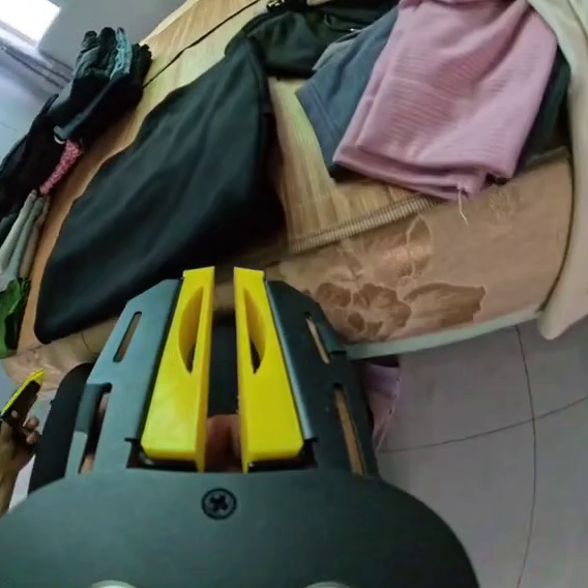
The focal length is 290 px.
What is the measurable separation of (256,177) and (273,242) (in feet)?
0.224

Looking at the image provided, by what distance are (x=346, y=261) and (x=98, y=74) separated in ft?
2.993

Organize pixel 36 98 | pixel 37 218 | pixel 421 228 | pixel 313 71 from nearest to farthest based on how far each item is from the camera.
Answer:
pixel 421 228 → pixel 313 71 → pixel 37 218 → pixel 36 98

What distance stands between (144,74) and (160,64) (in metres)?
0.083

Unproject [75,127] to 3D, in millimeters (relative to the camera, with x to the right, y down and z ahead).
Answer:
(-729, -588, 699)

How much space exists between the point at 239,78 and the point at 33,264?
1028mm

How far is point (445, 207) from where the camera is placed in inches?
8.66

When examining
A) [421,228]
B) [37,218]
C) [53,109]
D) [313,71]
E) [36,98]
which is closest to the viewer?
[421,228]

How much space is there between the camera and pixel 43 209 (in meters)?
0.875

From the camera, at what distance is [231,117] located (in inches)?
12.71

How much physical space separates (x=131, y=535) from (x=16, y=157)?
142.2 cm

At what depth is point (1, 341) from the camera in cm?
66.4

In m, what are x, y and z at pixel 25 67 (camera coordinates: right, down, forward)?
(-2.202, -2.025, 1.260)

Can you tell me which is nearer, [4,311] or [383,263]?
[383,263]

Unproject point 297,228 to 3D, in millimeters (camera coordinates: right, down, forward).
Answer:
(5, -63, 276)

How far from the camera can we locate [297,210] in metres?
0.282

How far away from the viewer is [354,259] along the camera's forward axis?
0.263m

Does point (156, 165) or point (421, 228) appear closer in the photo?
point (421, 228)

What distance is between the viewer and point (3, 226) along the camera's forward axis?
0.717 metres

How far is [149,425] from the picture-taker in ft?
0.192

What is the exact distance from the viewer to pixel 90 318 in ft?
1.287

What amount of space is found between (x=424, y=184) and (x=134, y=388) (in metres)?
0.239

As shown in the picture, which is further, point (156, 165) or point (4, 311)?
point (4, 311)
